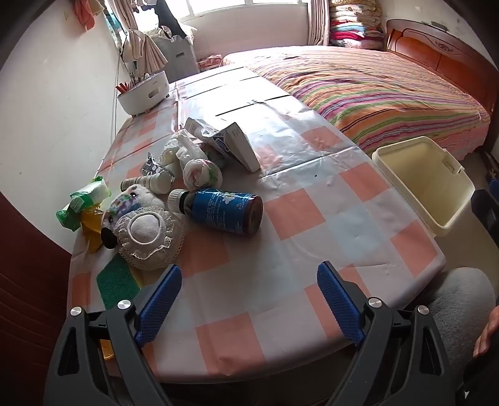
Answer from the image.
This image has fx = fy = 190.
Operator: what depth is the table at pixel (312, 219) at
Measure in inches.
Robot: 8 in, roughly.
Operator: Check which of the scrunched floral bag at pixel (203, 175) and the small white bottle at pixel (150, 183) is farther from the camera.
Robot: The small white bottle sits farther back.
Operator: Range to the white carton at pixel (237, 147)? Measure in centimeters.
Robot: That's 23 cm.
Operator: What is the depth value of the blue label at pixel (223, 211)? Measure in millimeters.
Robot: I'd say 187 mm.
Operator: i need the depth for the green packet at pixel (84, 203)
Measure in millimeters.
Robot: 210 mm.
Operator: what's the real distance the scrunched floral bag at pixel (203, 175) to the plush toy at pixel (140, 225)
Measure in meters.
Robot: Around 0.09 m, point to point.
